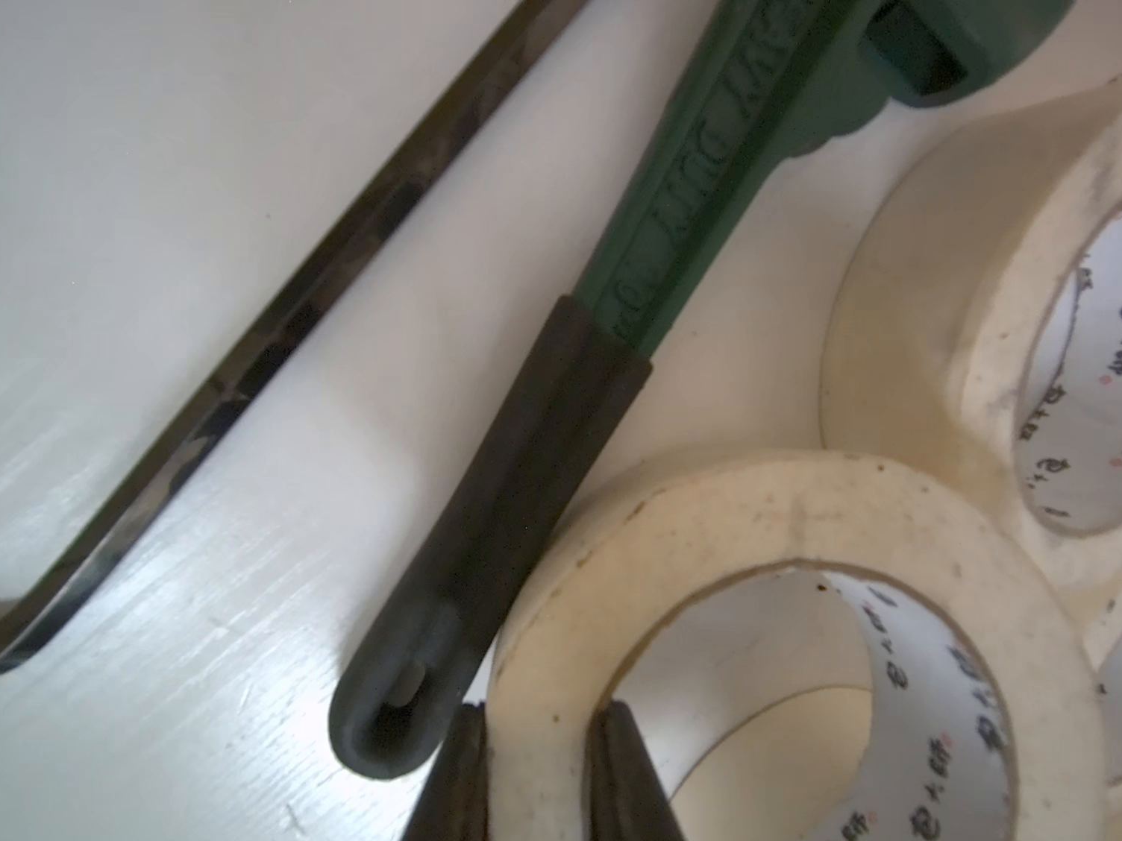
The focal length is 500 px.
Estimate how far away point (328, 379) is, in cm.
10.0
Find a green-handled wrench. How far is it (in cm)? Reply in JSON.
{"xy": [795, 69], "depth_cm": 9.4}
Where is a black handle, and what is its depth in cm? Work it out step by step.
Position in the image: (581, 377)
Endpoints: (356, 770), (605, 331)
Size in pixels = √((605 - 356)² + (770 - 331)²) = 505 px
True size ≈ 10.5 cm
Distance = focal length × true size / size in pixels = 500 × 10.5 / 505 = 10.4 cm
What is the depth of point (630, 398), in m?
0.11
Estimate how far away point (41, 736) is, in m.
0.10
